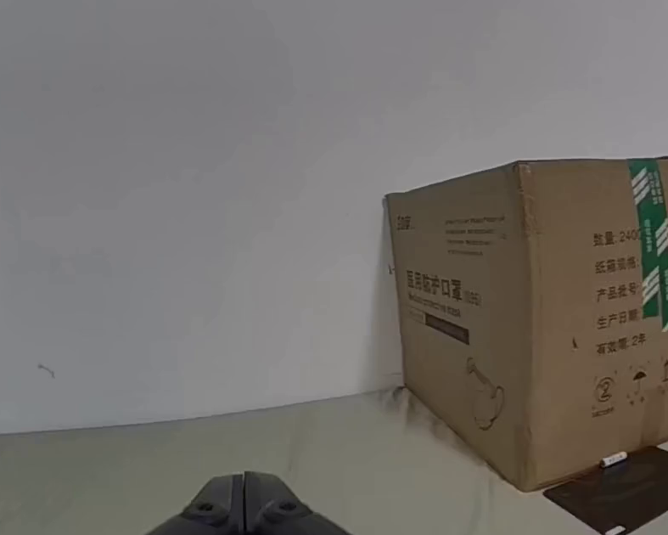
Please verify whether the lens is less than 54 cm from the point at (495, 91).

no

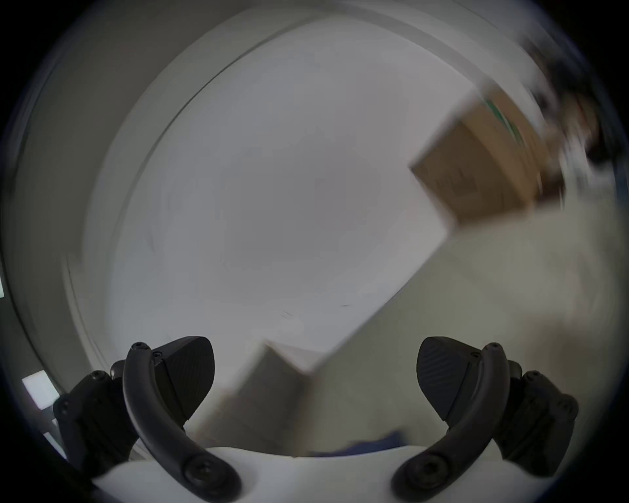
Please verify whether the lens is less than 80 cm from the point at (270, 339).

no

